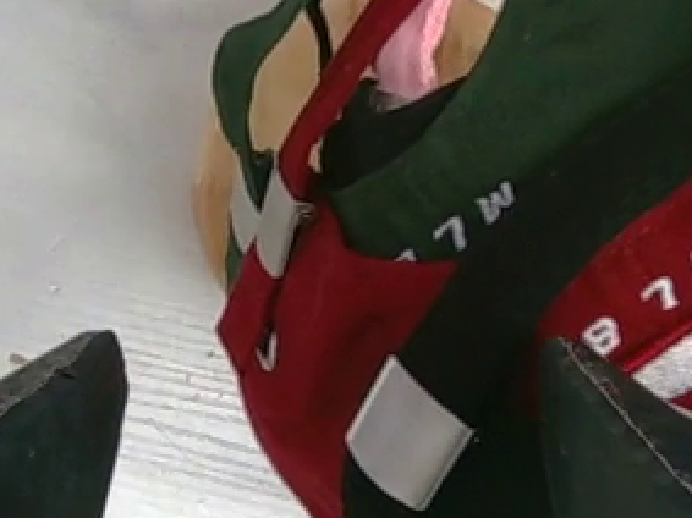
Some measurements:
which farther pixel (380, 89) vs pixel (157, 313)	Pixel (157, 313)
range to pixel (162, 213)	36.5 cm
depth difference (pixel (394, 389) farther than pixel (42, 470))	4.9 cm
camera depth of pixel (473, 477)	16.4 cm
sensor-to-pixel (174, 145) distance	36.2 cm
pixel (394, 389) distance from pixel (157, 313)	22.3 cm
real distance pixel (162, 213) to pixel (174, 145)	2.6 cm
